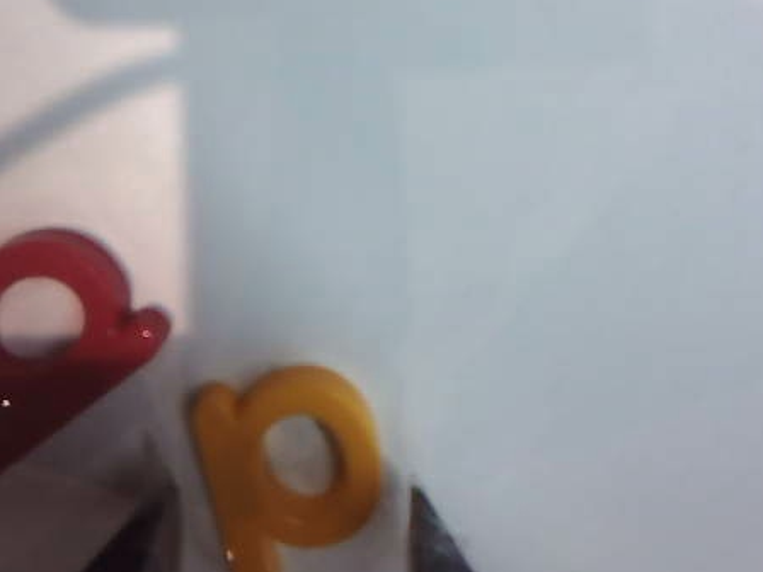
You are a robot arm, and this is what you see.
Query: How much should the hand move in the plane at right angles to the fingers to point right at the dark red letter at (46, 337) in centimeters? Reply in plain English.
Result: Shift 3.2 cm left and 1.5 cm up.
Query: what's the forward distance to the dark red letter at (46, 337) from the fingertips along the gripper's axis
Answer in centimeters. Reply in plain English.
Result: The dark red letter at (46, 337): 1.3 cm.
